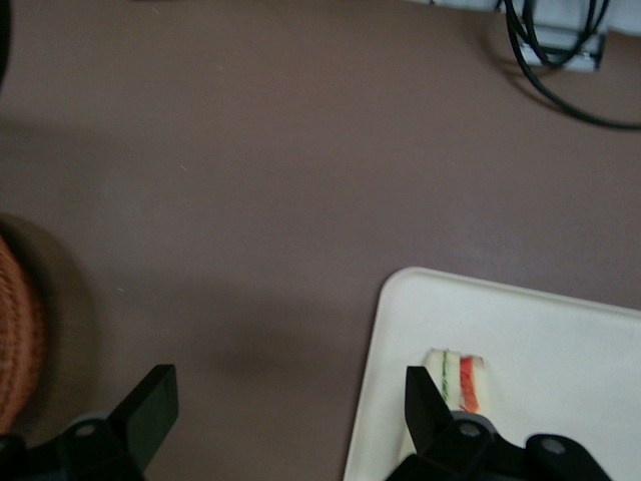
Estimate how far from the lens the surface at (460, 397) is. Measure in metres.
0.330 metres
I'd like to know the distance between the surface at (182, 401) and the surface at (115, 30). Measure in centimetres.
40.4 centimetres
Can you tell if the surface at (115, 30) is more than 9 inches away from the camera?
yes
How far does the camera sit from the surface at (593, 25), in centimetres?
37.0 centimetres
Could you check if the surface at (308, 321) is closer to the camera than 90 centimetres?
yes
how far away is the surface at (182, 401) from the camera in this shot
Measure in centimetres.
38.4 centimetres
